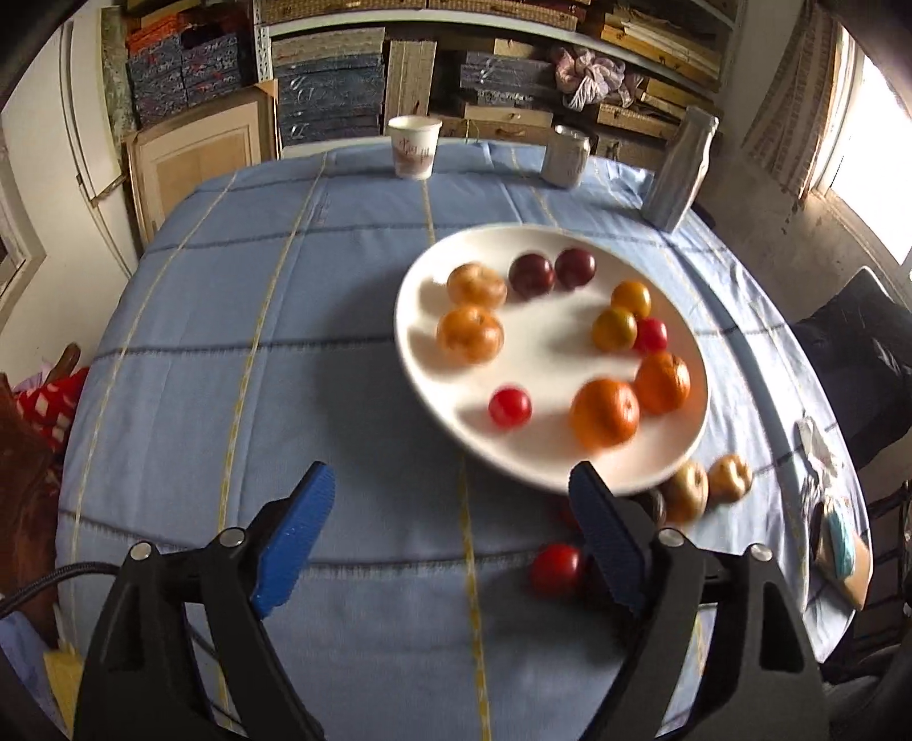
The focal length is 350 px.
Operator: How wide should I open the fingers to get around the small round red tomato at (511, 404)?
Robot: Maybe 0.026 metres.
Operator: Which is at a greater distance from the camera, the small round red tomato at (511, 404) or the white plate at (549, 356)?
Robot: The white plate is further away.
